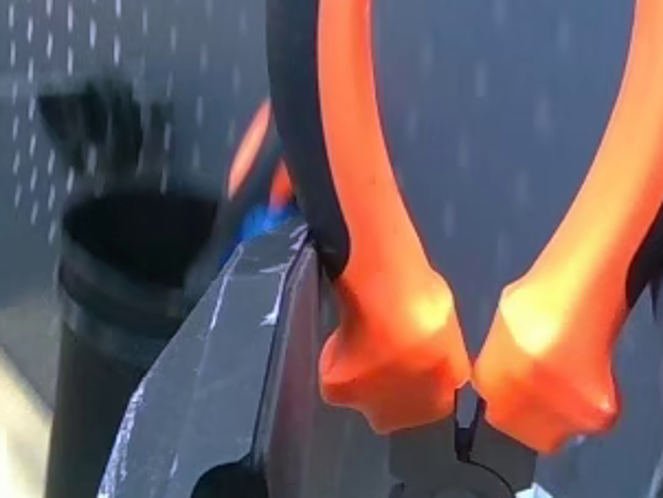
Of the point at 521,231 and the pliers at 347,115, which is a longer way from the camera? Answer in a sentence.
The point at 521,231 is the more distant one.
Give me the depth of the point at 345,378. Answer in a sentence.
The point at 345,378 sits about 12.9 centimetres away.
Could you check which is nearer to the camera, the point at 576,415 or the point at 387,27? Answer in a sentence.
The point at 576,415 is closer to the camera.
Along the viewing direction, how far away is the point at 468,108? Tell me briefly.
Approximately 26.7 centimetres.
Please report the distance between the lens and the point at 154,468. Tell me briefly.
8.9 centimetres.
Tell me the distance from the viewpoint to the point at 622,259. Answer in a sentence.
The camera is 11.7 centimetres from the point at 622,259.
How far apart, point to point, are the point at 622,259 and the point at 468,108? Tell me briefly.
Roughly 15.7 centimetres in a straight line.
Q: distance between the point at 521,231 and the point at 576,415? Answer in a sentence.
My estimate is 14.3 centimetres.
